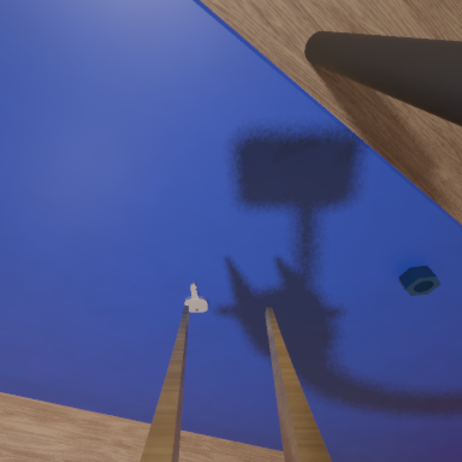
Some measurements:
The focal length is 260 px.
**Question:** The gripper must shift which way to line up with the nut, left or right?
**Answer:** right

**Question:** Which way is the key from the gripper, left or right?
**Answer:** left

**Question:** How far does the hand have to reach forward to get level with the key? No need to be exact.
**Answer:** 86 millimetres

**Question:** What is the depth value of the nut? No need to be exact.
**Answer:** 236 millimetres

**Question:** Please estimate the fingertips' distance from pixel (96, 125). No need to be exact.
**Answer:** 140 millimetres

